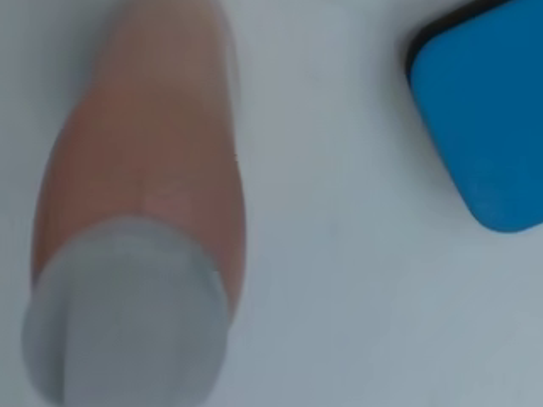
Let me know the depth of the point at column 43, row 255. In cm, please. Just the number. 14.5
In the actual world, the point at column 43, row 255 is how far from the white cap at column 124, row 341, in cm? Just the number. 2.0
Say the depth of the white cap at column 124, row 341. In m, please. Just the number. 0.134
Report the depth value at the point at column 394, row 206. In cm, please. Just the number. 24.9
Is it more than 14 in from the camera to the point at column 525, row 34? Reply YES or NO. NO
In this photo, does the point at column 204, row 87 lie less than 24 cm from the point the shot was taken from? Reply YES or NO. YES
